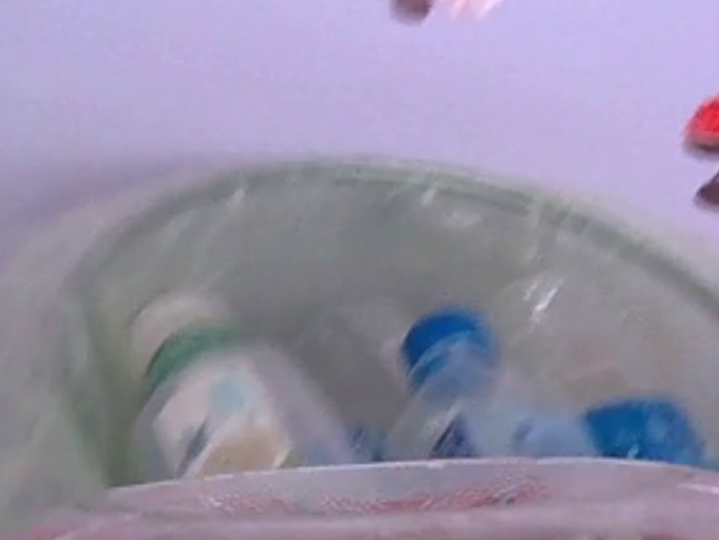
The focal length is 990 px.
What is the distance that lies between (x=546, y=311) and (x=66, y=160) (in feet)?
0.78

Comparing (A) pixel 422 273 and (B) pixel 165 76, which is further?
(B) pixel 165 76

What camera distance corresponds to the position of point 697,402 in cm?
38.2

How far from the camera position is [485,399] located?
0.30m

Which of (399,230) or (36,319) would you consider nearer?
(36,319)

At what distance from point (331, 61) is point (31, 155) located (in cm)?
14.9

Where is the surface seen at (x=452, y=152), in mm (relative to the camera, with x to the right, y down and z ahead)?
(47, -57, 500)

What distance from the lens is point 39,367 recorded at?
0.28 meters

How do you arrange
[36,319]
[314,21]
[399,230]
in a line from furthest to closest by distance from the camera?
[314,21] → [399,230] → [36,319]

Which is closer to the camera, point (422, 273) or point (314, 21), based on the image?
point (422, 273)

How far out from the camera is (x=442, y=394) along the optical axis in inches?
12.44

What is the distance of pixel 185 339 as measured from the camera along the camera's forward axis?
36.6 cm

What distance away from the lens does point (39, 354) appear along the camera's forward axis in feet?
0.92

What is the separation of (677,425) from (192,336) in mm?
176

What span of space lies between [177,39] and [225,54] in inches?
0.85

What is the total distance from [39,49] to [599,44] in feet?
0.83

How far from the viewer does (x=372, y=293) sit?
0.43m

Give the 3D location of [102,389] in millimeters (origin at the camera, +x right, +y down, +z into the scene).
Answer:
(-82, 39, 321)

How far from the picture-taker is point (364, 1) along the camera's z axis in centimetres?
45.6

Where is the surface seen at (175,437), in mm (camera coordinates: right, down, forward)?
(-52, 48, 282)

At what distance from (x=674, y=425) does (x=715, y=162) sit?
0.22 metres

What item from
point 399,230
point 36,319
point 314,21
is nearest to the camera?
point 36,319

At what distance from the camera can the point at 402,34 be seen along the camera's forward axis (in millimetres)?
466
